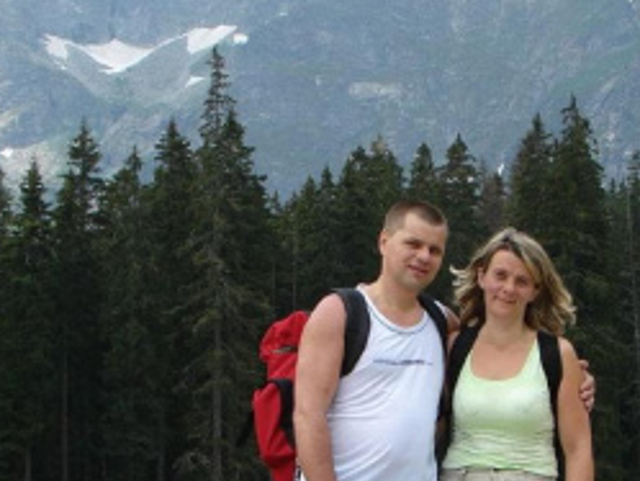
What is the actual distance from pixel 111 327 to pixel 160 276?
106 inches

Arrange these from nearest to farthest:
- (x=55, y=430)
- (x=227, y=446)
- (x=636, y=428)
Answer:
(x=227, y=446)
(x=55, y=430)
(x=636, y=428)

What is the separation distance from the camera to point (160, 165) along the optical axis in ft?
195

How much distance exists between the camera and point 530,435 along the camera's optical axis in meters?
5.70

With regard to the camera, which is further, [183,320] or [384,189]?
[384,189]

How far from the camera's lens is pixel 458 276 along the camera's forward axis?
6179 millimetres

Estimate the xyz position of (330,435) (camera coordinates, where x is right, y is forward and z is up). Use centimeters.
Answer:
(4, 565, -75)

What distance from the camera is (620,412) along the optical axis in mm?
66527

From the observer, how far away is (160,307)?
53.9 m

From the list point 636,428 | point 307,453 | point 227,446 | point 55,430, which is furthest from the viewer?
point 636,428

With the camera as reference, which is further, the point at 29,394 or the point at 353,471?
the point at 29,394

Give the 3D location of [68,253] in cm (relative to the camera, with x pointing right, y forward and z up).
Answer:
(-942, 5619, -50)

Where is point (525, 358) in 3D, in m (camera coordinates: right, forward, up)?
(0.81, 5.84, -0.47)

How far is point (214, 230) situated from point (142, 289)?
7.47 meters

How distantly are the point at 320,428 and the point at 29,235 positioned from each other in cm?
5147

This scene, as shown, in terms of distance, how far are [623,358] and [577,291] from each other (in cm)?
1055

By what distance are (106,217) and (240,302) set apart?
13.1 metres

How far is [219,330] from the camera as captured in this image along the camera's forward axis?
1834 inches

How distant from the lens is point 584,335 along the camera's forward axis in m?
48.2

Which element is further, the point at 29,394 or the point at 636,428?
the point at 636,428

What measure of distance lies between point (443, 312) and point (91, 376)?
51905mm

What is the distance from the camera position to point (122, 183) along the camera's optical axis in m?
59.2

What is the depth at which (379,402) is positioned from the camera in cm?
567
